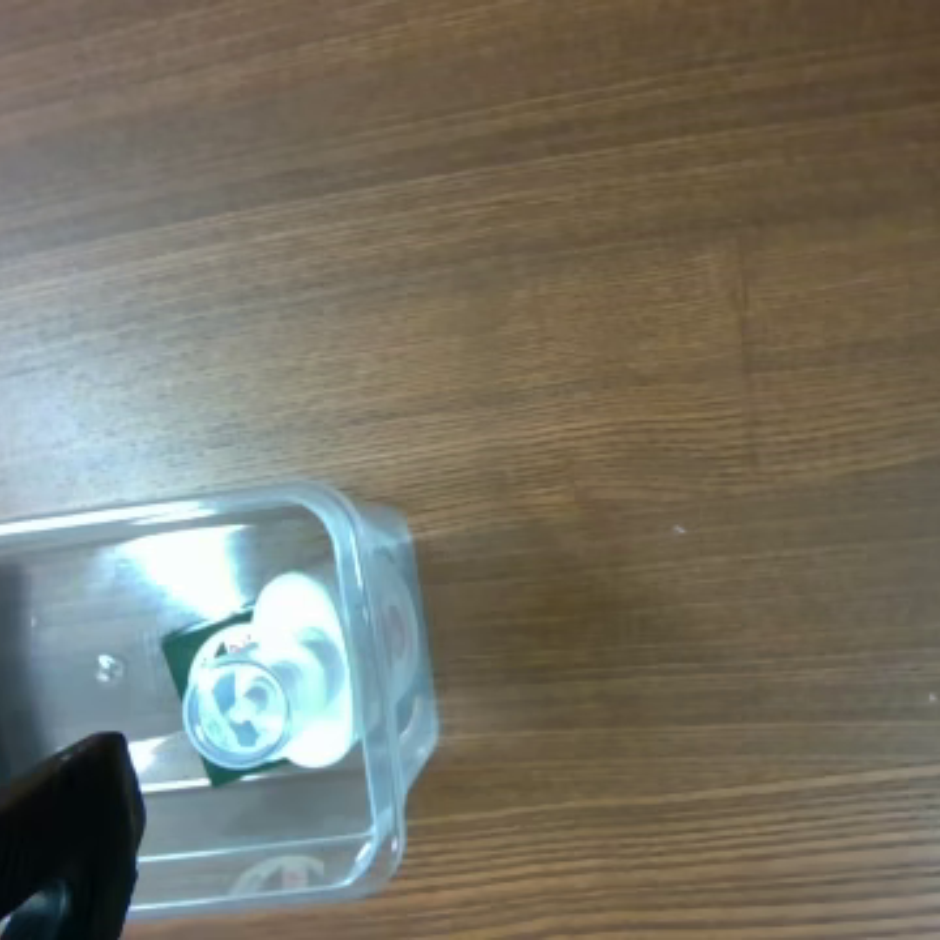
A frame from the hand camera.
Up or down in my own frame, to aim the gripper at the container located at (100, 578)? Go down.
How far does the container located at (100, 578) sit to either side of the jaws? My estimate is 0.209 m left.
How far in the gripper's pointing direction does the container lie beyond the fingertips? Around 0.247 m to go.
